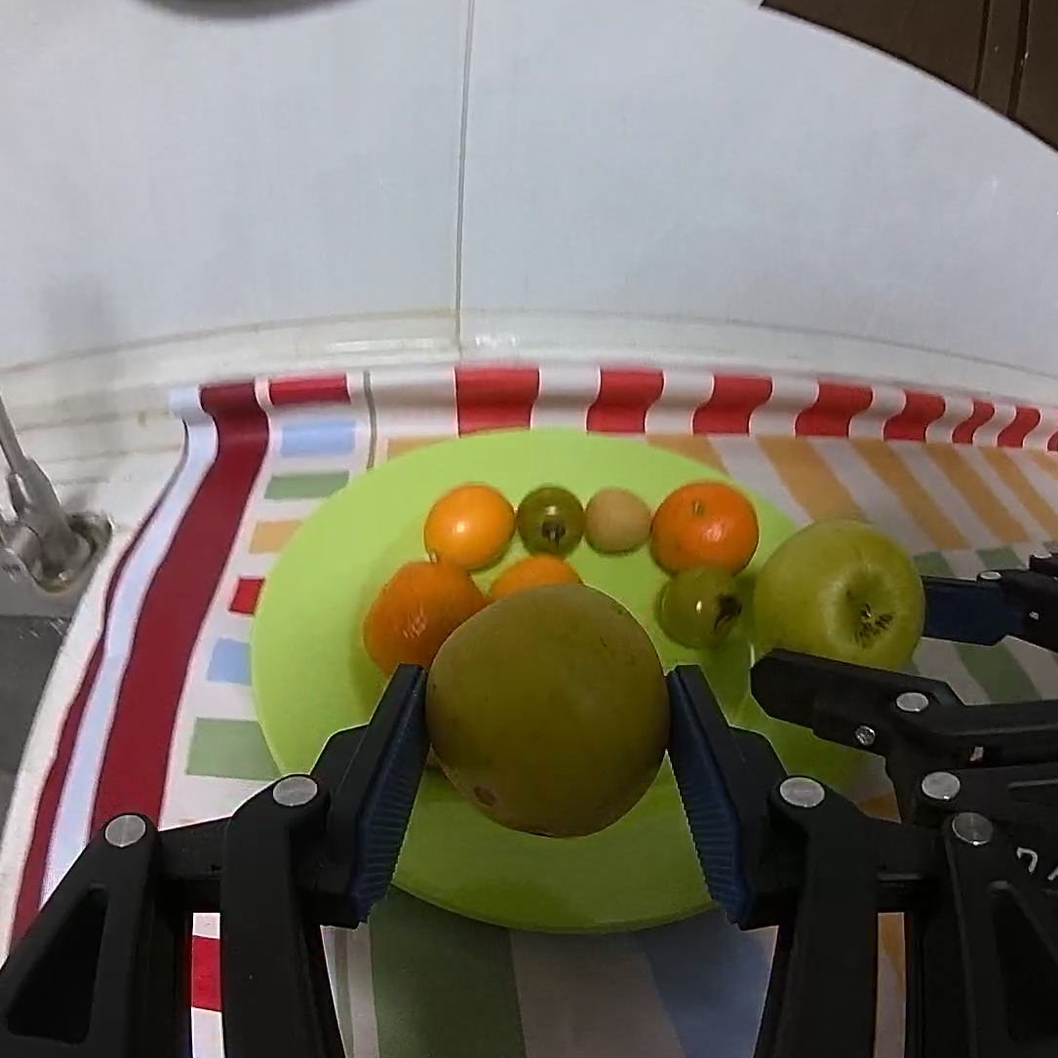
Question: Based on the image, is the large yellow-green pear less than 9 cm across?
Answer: yes

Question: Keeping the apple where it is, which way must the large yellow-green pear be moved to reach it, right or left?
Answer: right

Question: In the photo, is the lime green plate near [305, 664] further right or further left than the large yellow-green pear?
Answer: left

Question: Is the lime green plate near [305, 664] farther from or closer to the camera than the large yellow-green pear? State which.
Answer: farther

